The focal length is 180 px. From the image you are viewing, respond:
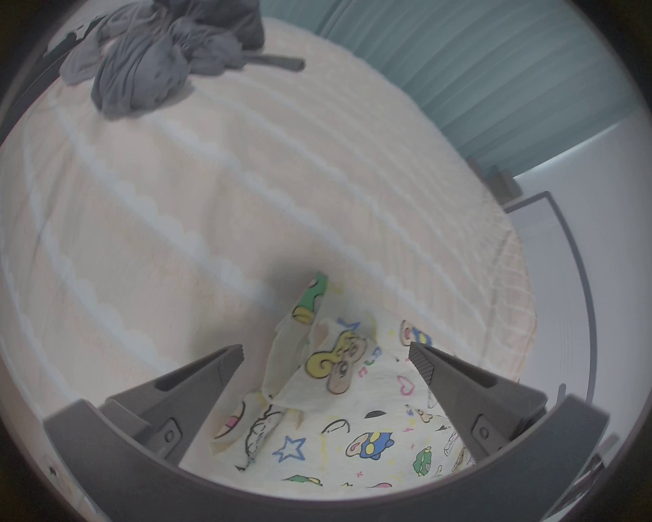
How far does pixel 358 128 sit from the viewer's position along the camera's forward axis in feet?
0.85

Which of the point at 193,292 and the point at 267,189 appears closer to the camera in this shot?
the point at 193,292

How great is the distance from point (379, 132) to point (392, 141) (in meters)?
0.04

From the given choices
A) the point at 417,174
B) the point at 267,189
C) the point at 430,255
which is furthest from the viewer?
the point at 417,174

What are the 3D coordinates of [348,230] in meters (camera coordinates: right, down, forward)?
(0.023, -0.031, 0.176)

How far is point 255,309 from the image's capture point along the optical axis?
0.380ft

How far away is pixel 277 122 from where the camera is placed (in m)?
0.18

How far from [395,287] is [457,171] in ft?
2.34

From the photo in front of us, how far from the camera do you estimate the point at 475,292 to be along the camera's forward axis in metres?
0.31

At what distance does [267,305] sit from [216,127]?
184 millimetres

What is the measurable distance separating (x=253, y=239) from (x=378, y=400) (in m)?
0.16

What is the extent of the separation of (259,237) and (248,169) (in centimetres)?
6.8

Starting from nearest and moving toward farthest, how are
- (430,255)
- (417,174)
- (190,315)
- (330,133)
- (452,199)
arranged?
(190,315) < (330,133) < (430,255) < (417,174) < (452,199)

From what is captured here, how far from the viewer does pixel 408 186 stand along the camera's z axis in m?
0.27

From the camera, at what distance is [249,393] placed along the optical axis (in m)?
0.10

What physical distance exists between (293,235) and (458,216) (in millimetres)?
430

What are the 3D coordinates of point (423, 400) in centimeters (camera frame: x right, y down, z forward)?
(8.6, 12.2, 11.6)

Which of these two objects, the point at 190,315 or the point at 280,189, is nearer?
the point at 190,315

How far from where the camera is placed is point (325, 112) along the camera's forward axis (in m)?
0.23

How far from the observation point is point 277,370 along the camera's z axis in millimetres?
101

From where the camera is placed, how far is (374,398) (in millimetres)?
110

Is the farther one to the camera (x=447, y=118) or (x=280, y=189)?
(x=447, y=118)

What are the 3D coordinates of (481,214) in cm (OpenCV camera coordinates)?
(62.6, -18.7, 55.1)
